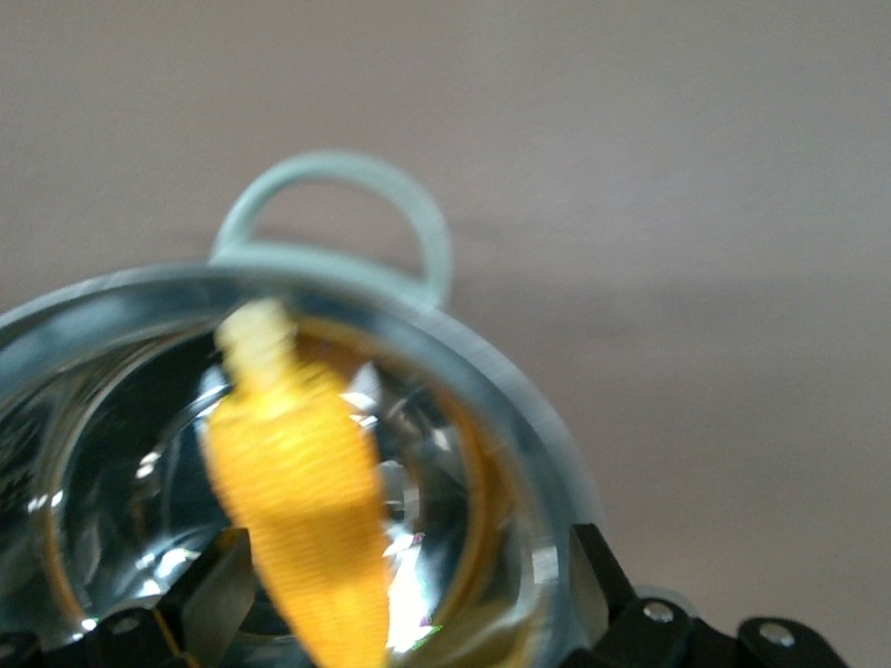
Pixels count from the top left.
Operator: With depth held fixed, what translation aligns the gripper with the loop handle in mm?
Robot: 40 left / 119 up
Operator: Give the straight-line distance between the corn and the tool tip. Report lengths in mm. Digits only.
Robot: 44
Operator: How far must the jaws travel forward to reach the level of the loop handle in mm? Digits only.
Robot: 133
